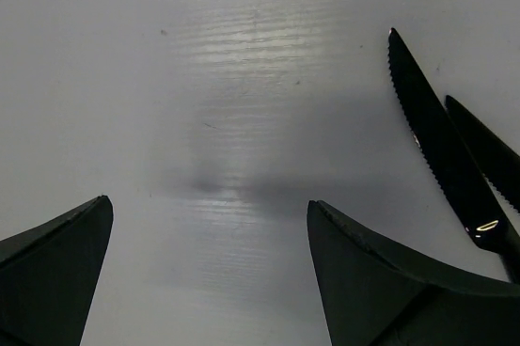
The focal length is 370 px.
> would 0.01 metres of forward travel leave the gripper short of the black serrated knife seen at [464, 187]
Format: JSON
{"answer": true}
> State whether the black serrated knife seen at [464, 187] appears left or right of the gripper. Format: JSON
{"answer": "right"}
